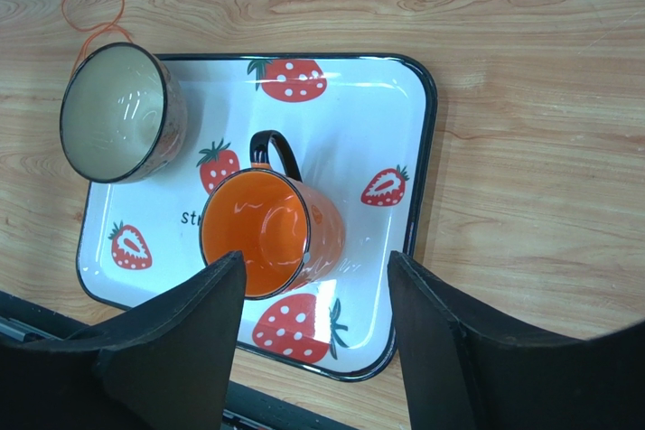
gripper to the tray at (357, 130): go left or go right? Right, as far as I can tell.
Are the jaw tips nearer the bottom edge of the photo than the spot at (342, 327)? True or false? False.
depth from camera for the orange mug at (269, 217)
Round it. The depth is 14 inches.
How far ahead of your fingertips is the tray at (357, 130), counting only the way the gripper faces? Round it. Roughly 7 inches.
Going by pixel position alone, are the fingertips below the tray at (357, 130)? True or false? True.
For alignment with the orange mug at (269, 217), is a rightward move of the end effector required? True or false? False
